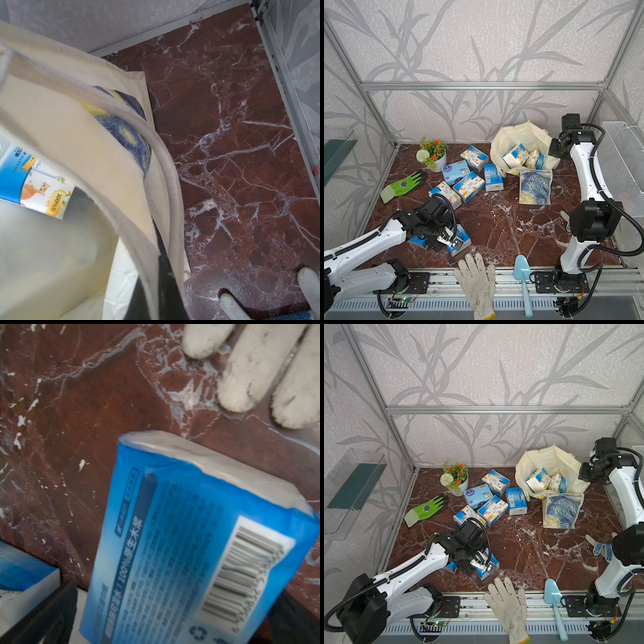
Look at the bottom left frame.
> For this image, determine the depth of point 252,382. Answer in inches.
about 4.2 in
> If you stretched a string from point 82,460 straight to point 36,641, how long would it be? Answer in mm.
about 135 mm
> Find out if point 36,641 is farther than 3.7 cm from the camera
yes
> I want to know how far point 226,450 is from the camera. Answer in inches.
about 5.0 in
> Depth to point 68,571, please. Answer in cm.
about 22.3 cm
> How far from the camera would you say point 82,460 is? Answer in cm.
about 18.0 cm
